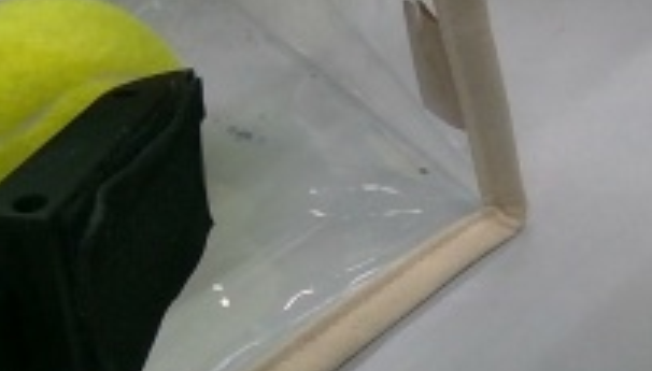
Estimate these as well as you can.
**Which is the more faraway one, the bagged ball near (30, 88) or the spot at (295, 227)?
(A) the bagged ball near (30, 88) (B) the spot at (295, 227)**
B

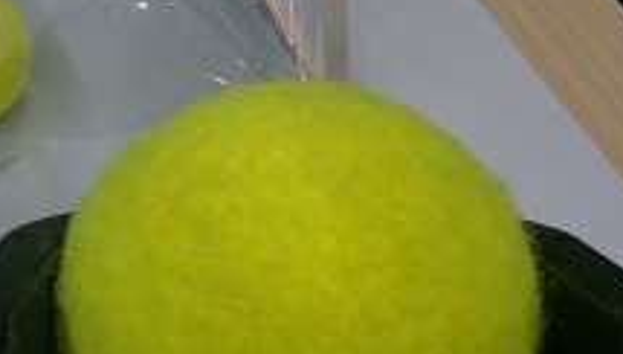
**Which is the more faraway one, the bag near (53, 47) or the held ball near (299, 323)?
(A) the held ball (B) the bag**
B

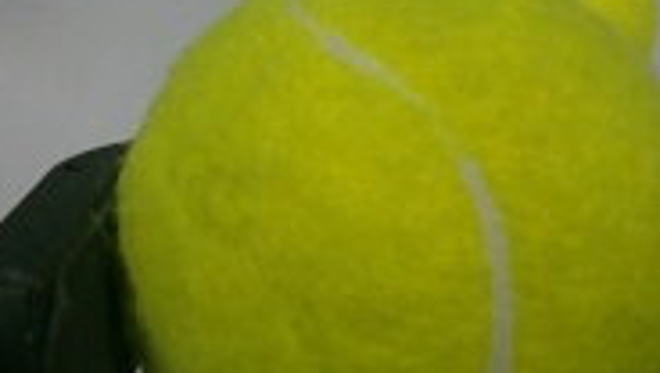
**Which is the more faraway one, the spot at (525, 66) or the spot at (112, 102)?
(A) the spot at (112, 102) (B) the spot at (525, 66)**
A

